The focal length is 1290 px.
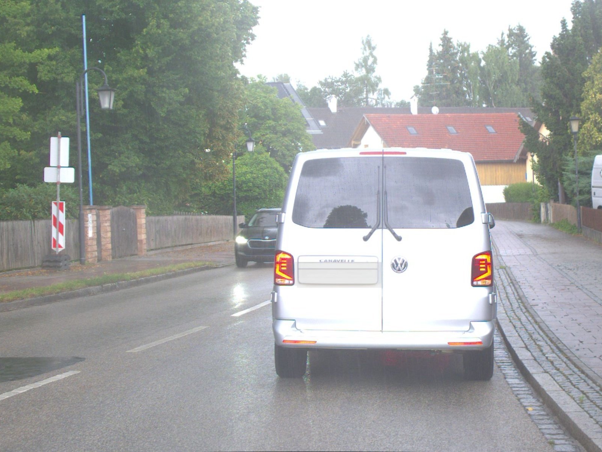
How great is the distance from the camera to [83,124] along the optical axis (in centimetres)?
3474

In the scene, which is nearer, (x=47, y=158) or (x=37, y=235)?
(x=37, y=235)

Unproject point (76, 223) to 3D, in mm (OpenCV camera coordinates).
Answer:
(-4904, -51, 28125)

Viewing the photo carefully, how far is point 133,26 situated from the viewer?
3824 centimetres

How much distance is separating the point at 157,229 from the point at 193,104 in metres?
5.53

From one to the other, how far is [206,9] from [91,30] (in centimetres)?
335

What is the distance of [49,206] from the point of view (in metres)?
29.5

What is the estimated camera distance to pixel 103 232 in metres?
31.9

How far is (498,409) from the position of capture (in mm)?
9731

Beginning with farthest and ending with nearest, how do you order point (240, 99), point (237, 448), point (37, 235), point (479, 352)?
point (240, 99) > point (37, 235) > point (479, 352) > point (237, 448)

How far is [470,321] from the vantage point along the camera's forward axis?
33.1 ft

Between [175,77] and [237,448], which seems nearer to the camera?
[237,448]

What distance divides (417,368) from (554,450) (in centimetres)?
222

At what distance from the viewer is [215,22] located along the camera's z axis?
36.5 meters

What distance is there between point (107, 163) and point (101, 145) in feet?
9.07

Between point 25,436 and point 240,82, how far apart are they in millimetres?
34161

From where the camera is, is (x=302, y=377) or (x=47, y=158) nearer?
(x=302, y=377)

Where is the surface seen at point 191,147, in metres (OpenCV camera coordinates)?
(-3.22, -2.31, 38.00)

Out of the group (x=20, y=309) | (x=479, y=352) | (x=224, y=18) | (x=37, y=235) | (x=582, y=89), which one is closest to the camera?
(x=479, y=352)

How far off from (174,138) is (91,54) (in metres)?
3.48

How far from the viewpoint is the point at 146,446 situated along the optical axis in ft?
26.6

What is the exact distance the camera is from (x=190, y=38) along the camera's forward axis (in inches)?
1434

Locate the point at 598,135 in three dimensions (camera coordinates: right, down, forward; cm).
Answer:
(1115, -339, 4838)
